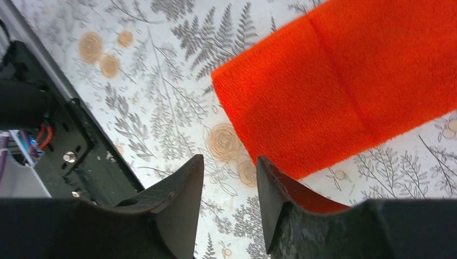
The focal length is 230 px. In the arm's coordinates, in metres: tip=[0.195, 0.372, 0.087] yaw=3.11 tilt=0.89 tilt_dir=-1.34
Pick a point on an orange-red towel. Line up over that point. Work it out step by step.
Orange-red towel: pixel (346, 79)
Going straight down, the gripper lands at: (254, 148)
Offset right in the picture ≈ 0.077 m
Offset up in the picture ≈ 0.059 m
Picture right, in the arm's axes = (cos(yaw), sin(yaw)) = (cos(3.11), sin(3.11)) = (-1.000, 0.032)
Picture up, in the arm's axes = (-sin(yaw), cos(yaw)) = (-0.032, -1.000)
Move = offset right × picture right + offset up × picture up = 0.077 × (-1.000, 0.032) + 0.059 × (-0.032, -1.000) = (-0.079, -0.057) m
New position = tip + move = (0.195, 0.372) + (-0.079, -0.057) = (0.116, 0.315) m
Distance to move = √((-0.079)² + (-0.057)²) = 0.097 m
Lined up before the move (within 0.02 m)? 0.097 ≥ 0.02, so no
